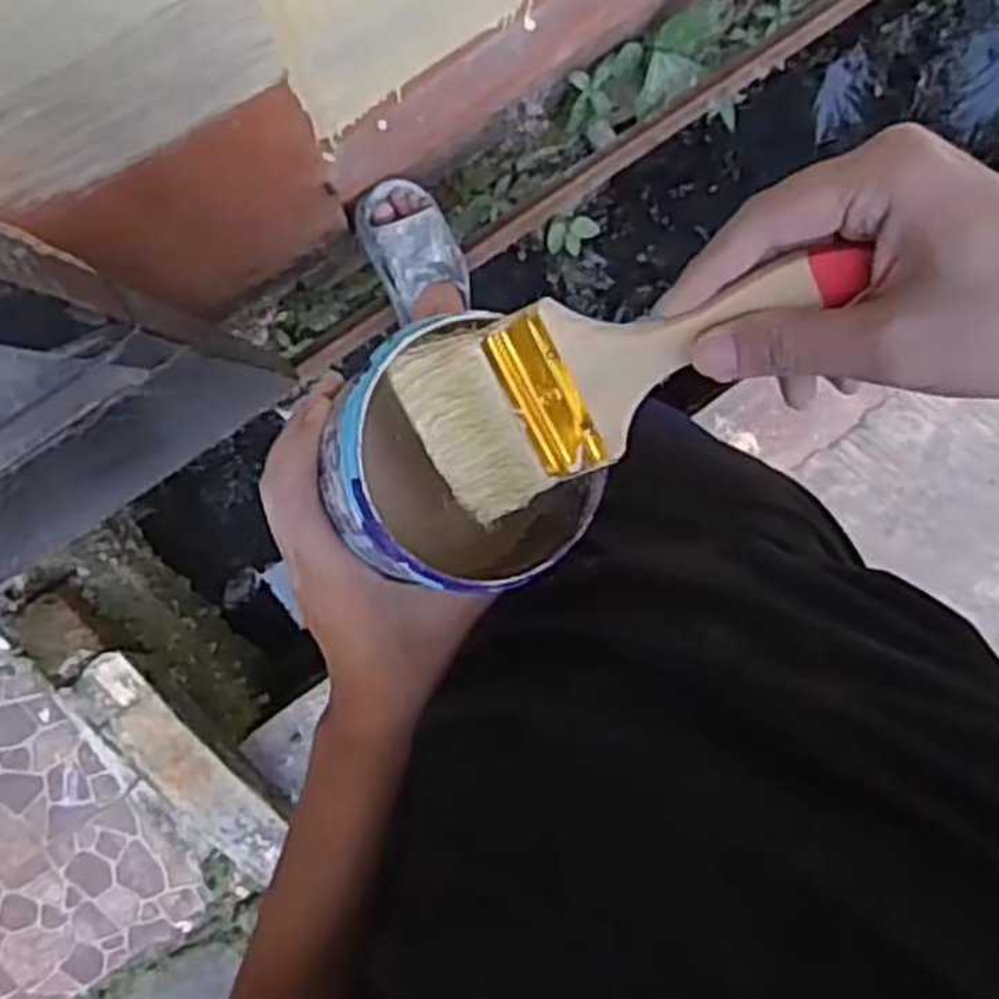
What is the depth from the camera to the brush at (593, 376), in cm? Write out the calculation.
Opposite edges: (433, 467), (870, 247)
Physical size across the view ≈ 18.2 cm
Size in the image = √((870 - 433)² + (467 - 247)²) = 489 px
Focal length ≈ 1000 px
Depth = focal length × physical size / size in the image = 1000 × 18.2 / 489 = 37.2 cm
